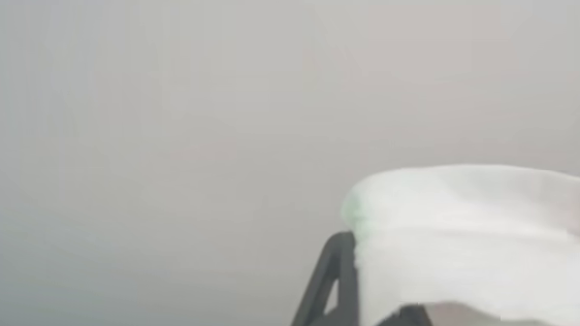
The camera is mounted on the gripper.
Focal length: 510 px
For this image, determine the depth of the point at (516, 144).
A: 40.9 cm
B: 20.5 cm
A

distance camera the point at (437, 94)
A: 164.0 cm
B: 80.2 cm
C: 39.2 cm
C

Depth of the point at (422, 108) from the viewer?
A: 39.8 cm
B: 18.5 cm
A

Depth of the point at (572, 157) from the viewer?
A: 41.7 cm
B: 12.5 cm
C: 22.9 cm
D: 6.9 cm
A

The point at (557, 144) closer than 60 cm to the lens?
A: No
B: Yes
B

